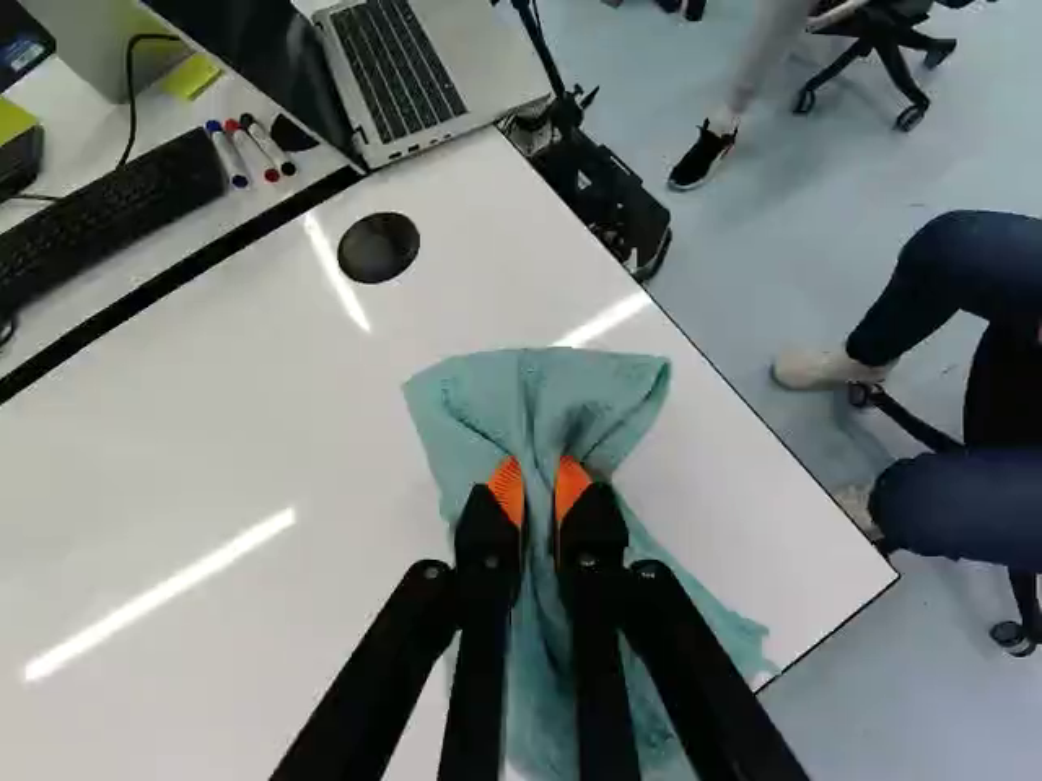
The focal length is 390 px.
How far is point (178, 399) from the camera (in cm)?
37.6
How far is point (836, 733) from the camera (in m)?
0.858
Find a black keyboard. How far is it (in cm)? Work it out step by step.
Location: (411, 93)
Edges: (358, 81), (433, 49)
Size in pixels = sqrt((433 - 358)**2 + (81 - 49)**2) = 82 px
Real size ~ 9.9 cm
Depth = focal length * real size / size in pixels = 390 * 9.9 / 82 = 47.1 cm
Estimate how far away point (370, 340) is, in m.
0.376
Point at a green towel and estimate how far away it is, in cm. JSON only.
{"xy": [533, 405], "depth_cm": 17.2}
